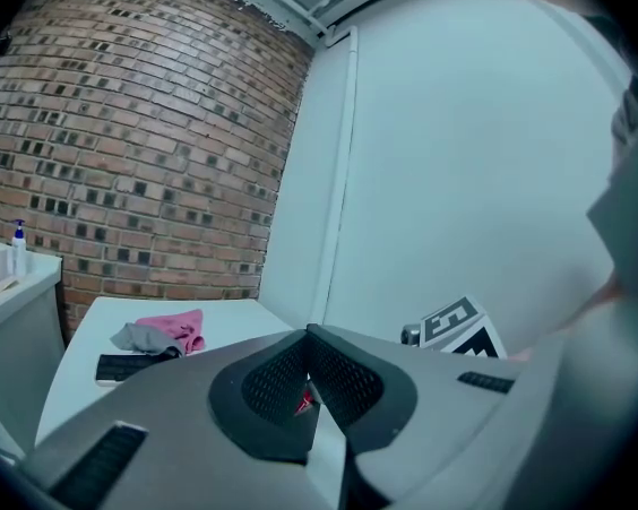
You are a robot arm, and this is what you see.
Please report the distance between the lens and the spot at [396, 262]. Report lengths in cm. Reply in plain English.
Approximately 41.0 centimeters.
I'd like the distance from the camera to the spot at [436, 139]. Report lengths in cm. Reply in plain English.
I'd estimate 35.6 centimeters.
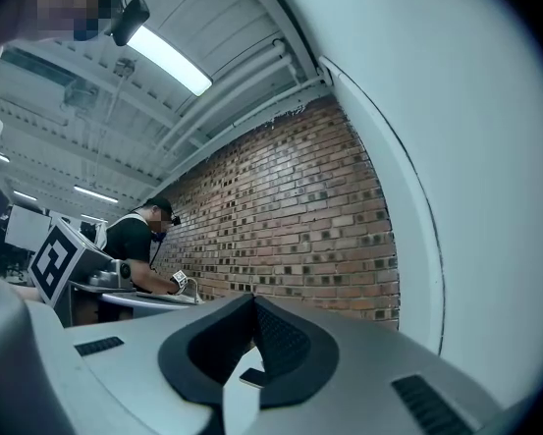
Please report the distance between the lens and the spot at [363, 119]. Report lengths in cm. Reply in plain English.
Approximately 64.9 centimeters.
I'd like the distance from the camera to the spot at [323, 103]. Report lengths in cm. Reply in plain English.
I'd estimate 110.9 centimeters.
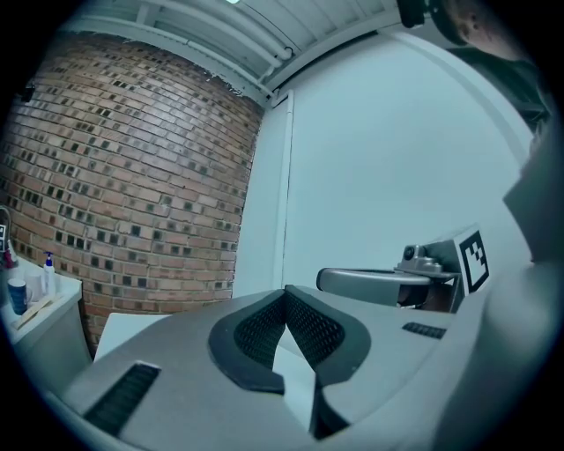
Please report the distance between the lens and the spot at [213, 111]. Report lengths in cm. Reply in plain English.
Approximately 74.4 centimeters.
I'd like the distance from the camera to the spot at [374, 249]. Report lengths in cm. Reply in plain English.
I'd estimate 33.9 centimeters.
